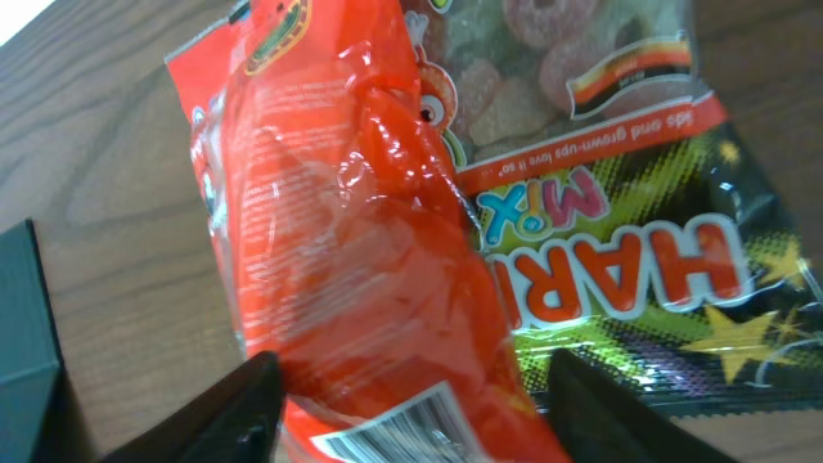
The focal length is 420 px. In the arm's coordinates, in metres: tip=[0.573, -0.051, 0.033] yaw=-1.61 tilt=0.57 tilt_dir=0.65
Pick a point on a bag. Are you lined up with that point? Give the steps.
Bag: at (358, 278)
Going straight down, the gripper lands at: (406, 382)
Gap right in the picture ≈ -0.009 m
Gap up in the picture ≈ 0.024 m
Picture right, in the arm's axes = (cos(yaw), sin(yaw)) = (cos(-1.61), sin(-1.61)) = (-0.039, -0.999)
Picture up, in the arm's axes = (-sin(yaw), cos(yaw)) = (0.999, -0.039)
Move = gap right × picture right + gap up × picture up = -0.009 × (-0.039, -0.999) + 0.024 × (0.999, -0.039) = (0.024, 0.008) m
Goal = tip + move = (0.573, -0.051) + (0.024, 0.008) = (0.597, -0.043) m
Distance to move = √(0.024² + 0.008²) = 0.025 m
Lined up (within 0.02 m)? 0.025 ≥ 0.02, so no
